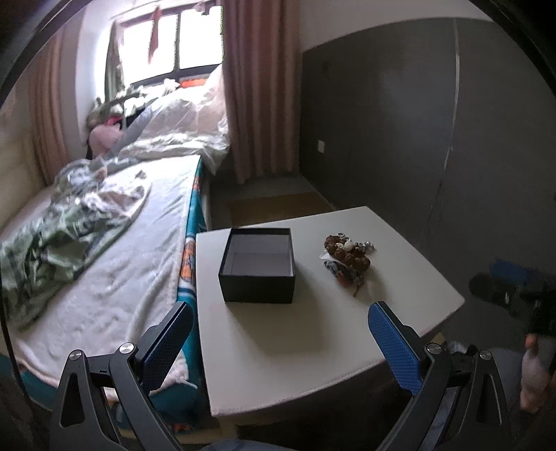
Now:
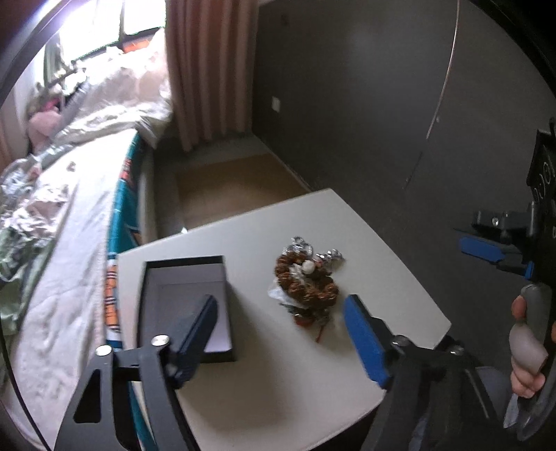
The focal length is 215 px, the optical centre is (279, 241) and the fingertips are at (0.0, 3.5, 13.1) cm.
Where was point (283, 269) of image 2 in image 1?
[331, 241]
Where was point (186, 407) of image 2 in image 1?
[244, 335]
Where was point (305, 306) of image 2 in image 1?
[346, 265]
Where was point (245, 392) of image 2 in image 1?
[295, 326]
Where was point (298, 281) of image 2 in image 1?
[341, 248]
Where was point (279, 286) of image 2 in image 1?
[328, 252]
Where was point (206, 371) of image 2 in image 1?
[263, 310]
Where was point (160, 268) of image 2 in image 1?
[239, 235]
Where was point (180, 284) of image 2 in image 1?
[250, 253]
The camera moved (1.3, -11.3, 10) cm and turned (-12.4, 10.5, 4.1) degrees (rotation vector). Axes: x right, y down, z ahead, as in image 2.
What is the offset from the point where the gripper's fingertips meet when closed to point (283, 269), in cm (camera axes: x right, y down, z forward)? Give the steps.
Same point in image 1: (331, 241)
Lens distortion: small
With the camera's turn undone = (331, 241) rotated by (12.4, -10.5, -4.1) degrees = (289, 192)
Disparity in y = 192 - 269 = -77 px
Pixels from centre = 192 - 241 = -49 px
Depth = (focal length * move down - pixels from centre * move ahead) / disparity = (215 * (-11.3) - (-49) * 10) / (-77) = (-2429.5 - (-490)) / (-77) = -1939.5 / (-77) = 25.2 cm
Right of the camera = (x - centre x) * depth / focal length = (283 - 279) * 25.2 / 215 = 0.5 cm
Down from the camera = (y - centre y) * depth / focal length = (269 - 241) * 25.2 / 215 = 3.3 cm
From the fingertips = (right, down, depth) - fingertips = (0.5, 3.3, 25.2) - (0.0, 3.5, 13.1) = (0.5, -0.2, 12.1) cm
Is that point where the fingertips would close? no
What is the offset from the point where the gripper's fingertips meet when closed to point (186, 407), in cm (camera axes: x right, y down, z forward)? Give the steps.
Same point in image 1: (244, 335)
Lens distortion: too large to triangulate
Estimated depth ~ 16.8 cm
Right of the camera ~ -10.4 cm
Down from the camera ~ 18.7 cm
From the fingertips = (right, down, depth) - fingertips = (-10.4, 18.7, 16.8) - (0.0, 3.5, 13.1) = (-10.4, 15.2, 3.7) cm
Is that point where the fingertips would close? no
